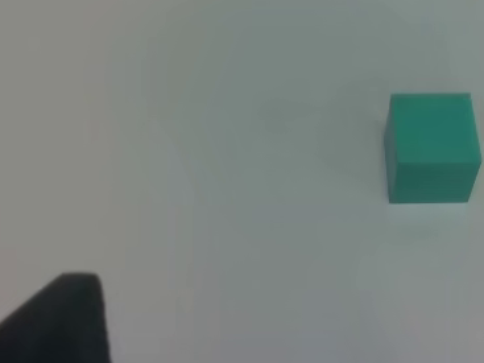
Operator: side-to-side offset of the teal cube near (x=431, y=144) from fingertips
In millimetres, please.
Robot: 39 mm right or so.
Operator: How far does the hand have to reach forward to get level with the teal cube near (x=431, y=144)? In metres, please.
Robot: I'd say 0.23 m.
